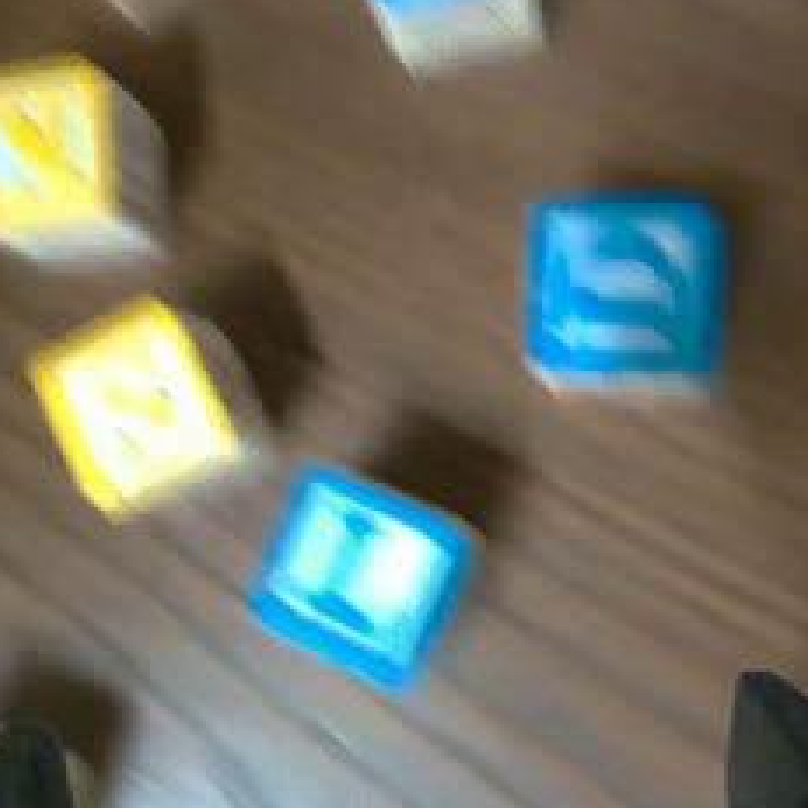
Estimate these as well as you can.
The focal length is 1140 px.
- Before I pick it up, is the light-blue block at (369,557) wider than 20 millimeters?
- yes
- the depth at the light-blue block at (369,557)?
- about 19.8 centimeters
